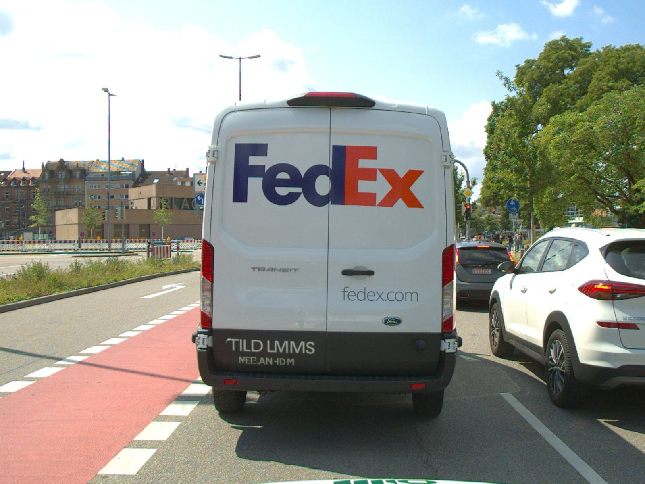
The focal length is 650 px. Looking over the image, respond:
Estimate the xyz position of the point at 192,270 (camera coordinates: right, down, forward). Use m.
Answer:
(-5.28, 1.12, 26.79)

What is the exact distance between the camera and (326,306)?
4.74m

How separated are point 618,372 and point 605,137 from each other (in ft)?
102

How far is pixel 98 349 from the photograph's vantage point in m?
8.83

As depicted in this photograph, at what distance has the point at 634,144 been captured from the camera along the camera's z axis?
32170 millimetres

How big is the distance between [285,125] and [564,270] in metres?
3.38

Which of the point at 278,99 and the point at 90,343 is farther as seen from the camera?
the point at 90,343

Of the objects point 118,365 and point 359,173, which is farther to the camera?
point 118,365

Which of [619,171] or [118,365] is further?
[619,171]

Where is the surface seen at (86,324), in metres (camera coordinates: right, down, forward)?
(-4.01, 1.34, 11.28)

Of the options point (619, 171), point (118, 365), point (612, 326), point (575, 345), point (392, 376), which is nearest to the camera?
point (392, 376)

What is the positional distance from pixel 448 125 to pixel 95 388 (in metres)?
4.30

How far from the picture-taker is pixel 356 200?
4770 mm

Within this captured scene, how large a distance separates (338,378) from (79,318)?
878 cm

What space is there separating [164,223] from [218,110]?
7057cm

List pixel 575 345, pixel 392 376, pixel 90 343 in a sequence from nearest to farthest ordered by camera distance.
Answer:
pixel 392 376 < pixel 575 345 < pixel 90 343

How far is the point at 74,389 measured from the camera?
6.58 m

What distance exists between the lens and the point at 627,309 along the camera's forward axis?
17.6 ft

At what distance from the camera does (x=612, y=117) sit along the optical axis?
2909cm

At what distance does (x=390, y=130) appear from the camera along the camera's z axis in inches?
190

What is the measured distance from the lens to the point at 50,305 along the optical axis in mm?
14076

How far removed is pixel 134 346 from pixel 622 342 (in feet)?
21.1

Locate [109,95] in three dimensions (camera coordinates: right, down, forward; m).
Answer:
(-17.02, -11.19, 52.86)
